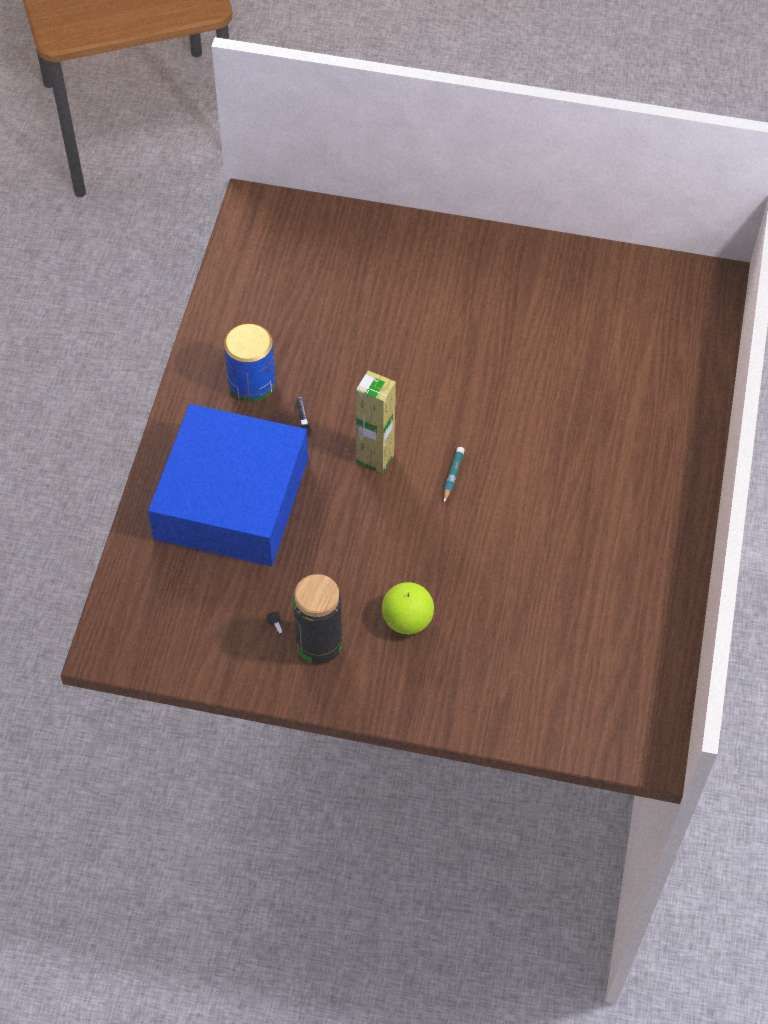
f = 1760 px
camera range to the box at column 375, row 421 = 2.59 m
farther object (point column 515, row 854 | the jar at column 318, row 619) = point column 515, row 854
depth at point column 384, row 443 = 2.63 m
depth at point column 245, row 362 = 2.68 m
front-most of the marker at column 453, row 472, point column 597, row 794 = the marker at column 453, row 472
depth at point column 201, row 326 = 2.84 m
